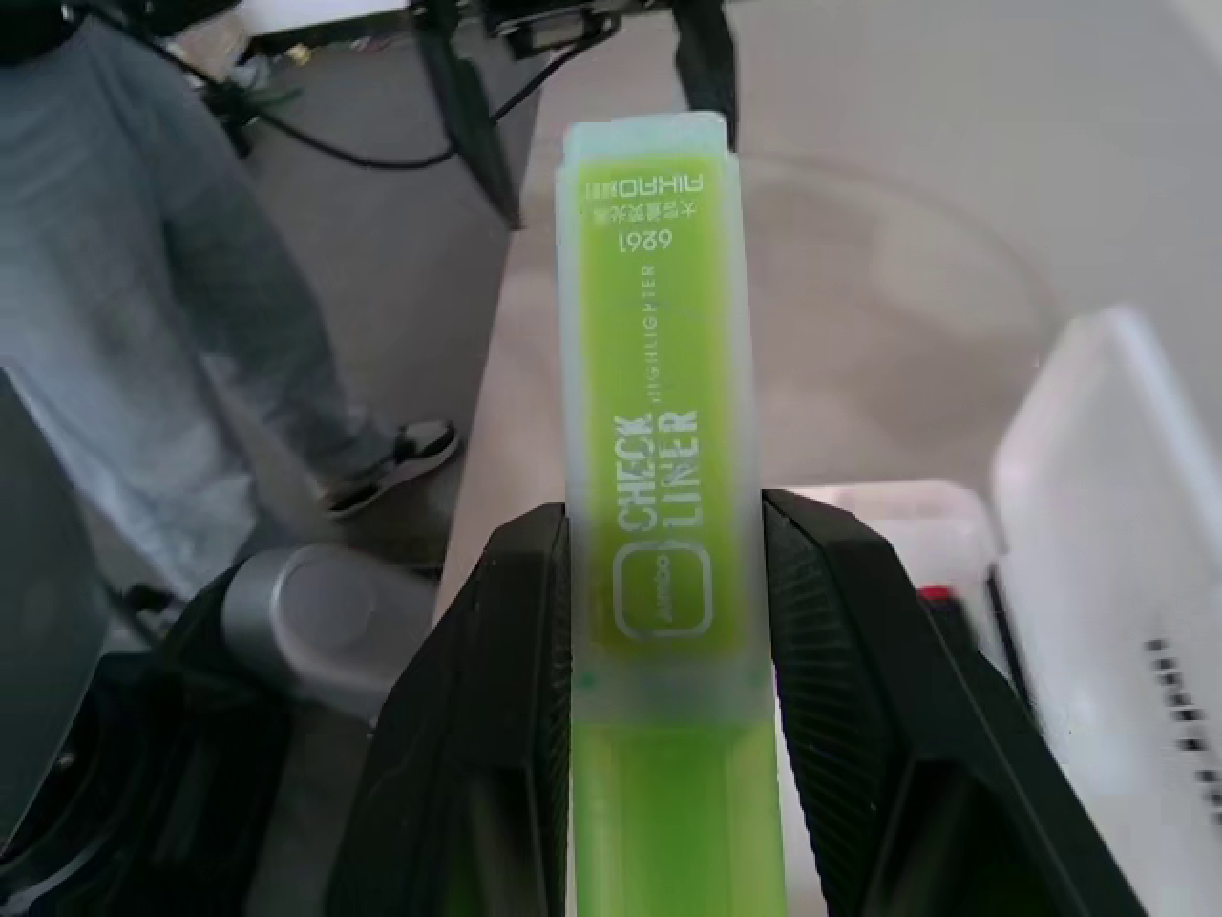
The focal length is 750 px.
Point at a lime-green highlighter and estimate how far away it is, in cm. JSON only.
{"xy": [676, 812], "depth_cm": 8.7}
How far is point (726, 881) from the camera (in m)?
0.087
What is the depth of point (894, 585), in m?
0.070
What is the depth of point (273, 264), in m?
0.858
